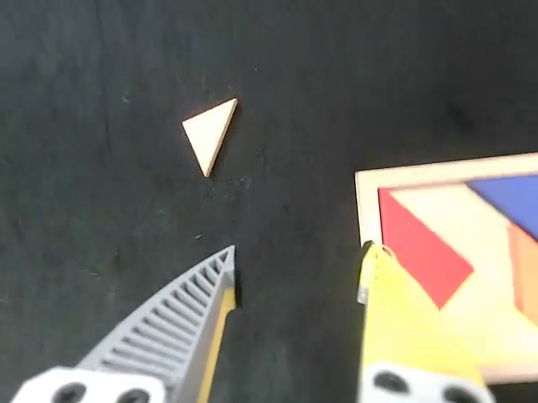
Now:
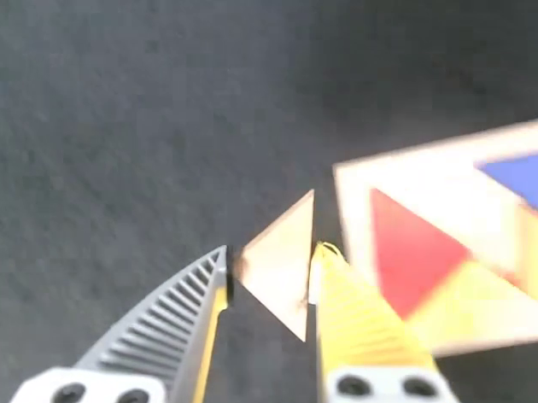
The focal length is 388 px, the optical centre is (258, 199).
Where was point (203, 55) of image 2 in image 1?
[261, 73]
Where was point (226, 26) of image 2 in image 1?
[282, 56]
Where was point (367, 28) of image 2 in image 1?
[383, 70]
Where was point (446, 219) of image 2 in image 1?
[446, 232]
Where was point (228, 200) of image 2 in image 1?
[258, 190]
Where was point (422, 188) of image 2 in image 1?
[424, 199]
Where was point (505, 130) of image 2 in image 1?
[491, 159]
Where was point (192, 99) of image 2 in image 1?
[246, 103]
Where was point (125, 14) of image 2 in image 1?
[212, 39]
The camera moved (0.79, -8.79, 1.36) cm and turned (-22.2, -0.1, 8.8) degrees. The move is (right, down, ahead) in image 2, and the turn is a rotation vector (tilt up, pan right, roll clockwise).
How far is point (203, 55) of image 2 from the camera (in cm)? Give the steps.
In image 1: (261, 73)
Lens distortion: small
Without the rotation = (261, 73) rotated by (22.2, 0.1, -8.8) degrees = (225, -127)
Disparity in y = -127 - 55 = -182 px
Pixels from centre = -127 - 199 = -326 px
Depth = (focal length · move down - pixels from centre · move ahead) / disparity = (388 · (-8.79) - (-326) · 1.36) / (-182) = (-3410.52 - (-443.36)) / (-182) = -2967.16 / (-182) = 16.3 cm
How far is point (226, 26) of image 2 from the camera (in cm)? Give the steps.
In image 1: (282, 56)
Lens distortion: small
Without the rotation = (282, 56) rotated by (22.2, 0.1, -8.8) degrees = (247, -158)
Disparity in y = -158 - 26 = -184 px
Pixels from centre = -158 - 199 = -357 px
Depth = (focal length · move down - pixels from centre · move ahead) / disparity = (388 · (-8.79) - (-357) · 1.36) / (-184) = (-3410.52 - (-485.52)) / (-184) = -2925 / (-184) = 15.9 cm
